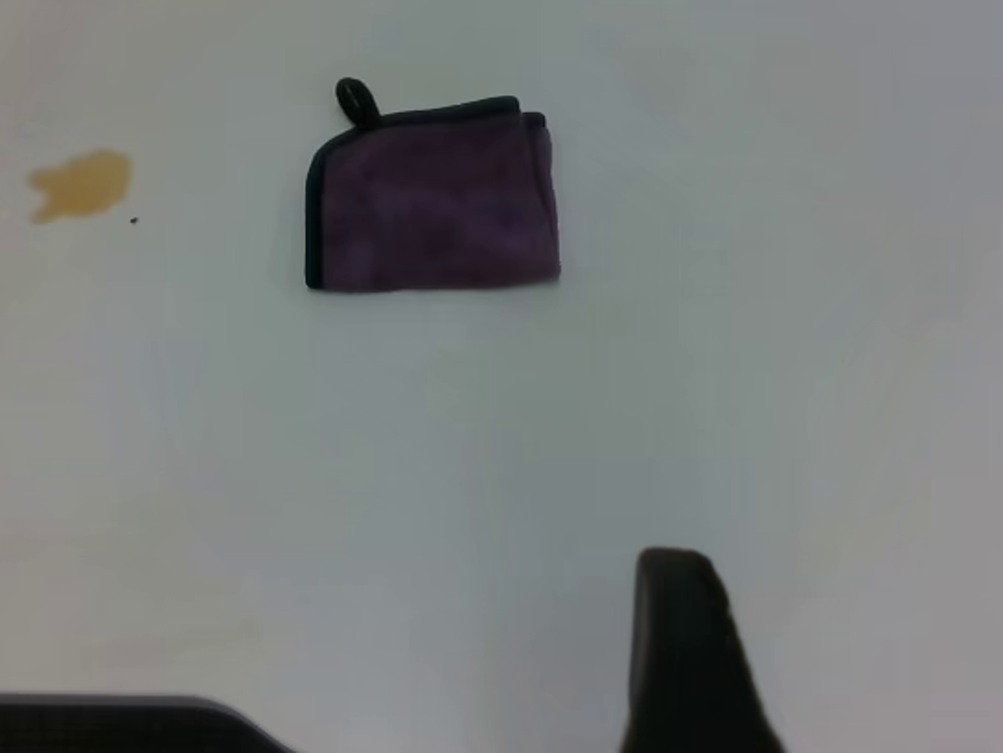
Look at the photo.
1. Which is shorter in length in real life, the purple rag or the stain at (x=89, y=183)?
The stain
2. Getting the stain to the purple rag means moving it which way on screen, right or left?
Right
